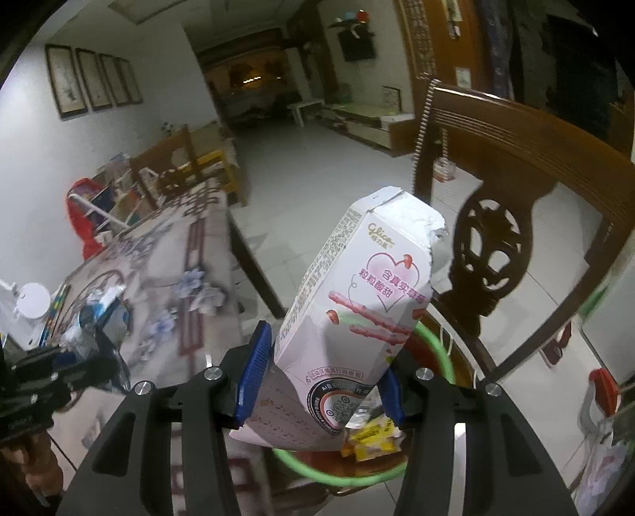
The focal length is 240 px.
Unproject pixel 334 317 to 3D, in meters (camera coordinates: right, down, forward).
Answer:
(0.006, 0.017, 0.083)

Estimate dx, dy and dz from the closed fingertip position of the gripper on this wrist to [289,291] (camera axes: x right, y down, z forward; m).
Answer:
(-0.157, 0.093, 1.189)

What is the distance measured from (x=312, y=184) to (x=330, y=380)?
221.6 centimetres

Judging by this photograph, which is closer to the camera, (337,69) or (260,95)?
(337,69)

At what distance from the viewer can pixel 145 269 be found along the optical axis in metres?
0.45

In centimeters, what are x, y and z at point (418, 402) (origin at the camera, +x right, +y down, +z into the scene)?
(3.3, 4.5, 6.7)

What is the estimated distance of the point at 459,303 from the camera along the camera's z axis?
0.45m

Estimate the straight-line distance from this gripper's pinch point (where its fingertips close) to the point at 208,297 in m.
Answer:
0.26

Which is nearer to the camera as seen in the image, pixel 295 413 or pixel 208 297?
pixel 295 413

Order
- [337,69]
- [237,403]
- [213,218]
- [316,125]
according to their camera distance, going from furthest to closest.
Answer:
[316,125]
[337,69]
[213,218]
[237,403]

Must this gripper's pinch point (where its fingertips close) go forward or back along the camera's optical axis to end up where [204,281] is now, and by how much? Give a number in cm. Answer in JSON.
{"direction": "forward", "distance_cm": 23.3}

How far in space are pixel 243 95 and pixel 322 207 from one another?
4.27 meters

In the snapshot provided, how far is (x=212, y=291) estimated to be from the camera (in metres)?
0.35

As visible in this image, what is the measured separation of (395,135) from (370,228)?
2498 millimetres

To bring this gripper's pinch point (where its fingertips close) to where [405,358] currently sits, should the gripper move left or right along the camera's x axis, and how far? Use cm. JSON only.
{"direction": "right", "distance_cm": 3.3}

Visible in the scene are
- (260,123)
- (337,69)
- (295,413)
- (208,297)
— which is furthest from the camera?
(260,123)

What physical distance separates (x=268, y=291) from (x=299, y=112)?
156.72 inches

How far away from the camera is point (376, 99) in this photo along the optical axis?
2.47 m

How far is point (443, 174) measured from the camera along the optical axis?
1.69m

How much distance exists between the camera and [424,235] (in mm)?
73

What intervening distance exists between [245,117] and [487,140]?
551.9 cm

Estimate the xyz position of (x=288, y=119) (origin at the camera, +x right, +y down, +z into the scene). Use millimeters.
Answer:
(-610, -3058, 4366)

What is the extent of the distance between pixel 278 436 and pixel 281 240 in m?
1.59

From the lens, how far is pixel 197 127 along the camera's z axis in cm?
293.1

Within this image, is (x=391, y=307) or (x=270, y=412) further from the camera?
(x=270, y=412)

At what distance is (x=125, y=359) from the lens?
284 mm

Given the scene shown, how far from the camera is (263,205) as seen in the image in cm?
209.3
